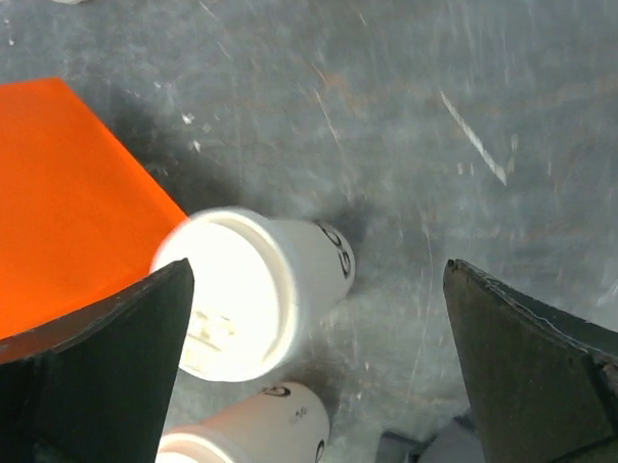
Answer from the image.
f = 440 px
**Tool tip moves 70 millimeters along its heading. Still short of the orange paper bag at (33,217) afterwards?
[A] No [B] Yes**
B

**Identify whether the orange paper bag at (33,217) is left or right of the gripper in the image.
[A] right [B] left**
B

